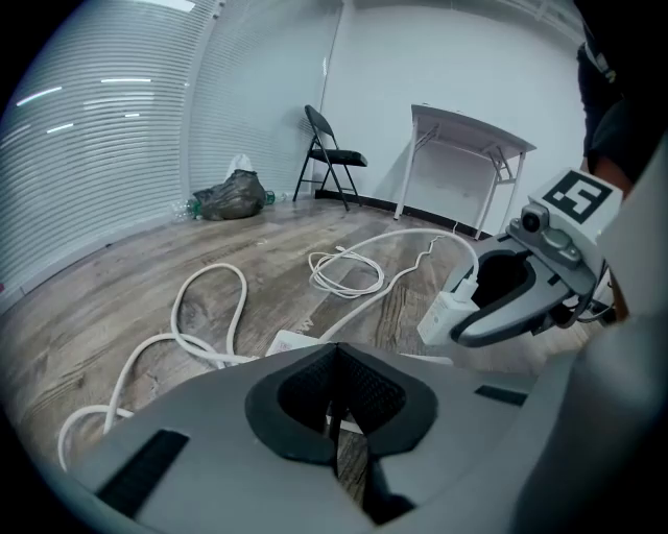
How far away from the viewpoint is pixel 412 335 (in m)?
0.207

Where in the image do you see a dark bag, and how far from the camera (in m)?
(231, 194), 0.559 m

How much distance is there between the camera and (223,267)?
0.936ft

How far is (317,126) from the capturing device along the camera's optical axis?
39.56 inches

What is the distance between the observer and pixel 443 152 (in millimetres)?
1046

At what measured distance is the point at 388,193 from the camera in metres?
1.414

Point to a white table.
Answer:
[470,131]

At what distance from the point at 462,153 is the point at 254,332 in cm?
179.6

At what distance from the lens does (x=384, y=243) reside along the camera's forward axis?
0.550 m

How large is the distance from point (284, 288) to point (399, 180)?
59.79 inches

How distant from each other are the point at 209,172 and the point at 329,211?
71.7 cm

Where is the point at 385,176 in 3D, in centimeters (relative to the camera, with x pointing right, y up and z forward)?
(47.9, 85.8, 135.4)

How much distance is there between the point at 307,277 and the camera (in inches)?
11.91

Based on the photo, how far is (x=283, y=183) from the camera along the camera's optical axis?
112.0cm

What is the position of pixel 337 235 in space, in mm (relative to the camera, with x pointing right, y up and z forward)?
(7, 111, 556)

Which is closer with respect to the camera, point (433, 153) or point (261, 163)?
point (261, 163)

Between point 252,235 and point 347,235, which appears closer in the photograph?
point 252,235

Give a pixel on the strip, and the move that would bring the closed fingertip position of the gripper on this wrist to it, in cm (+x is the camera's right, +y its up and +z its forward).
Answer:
(296,342), offset (-4.7, -2.5, 3.9)

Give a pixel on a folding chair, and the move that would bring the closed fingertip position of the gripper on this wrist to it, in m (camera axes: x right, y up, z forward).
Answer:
(332, 142), offset (-0.040, 1.268, 1.199)

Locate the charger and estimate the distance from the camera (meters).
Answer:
(451, 313), 0.095 meters

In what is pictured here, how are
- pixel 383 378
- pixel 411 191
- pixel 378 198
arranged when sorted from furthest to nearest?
1. pixel 378 198
2. pixel 411 191
3. pixel 383 378

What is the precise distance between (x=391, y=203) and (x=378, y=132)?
2.288 feet
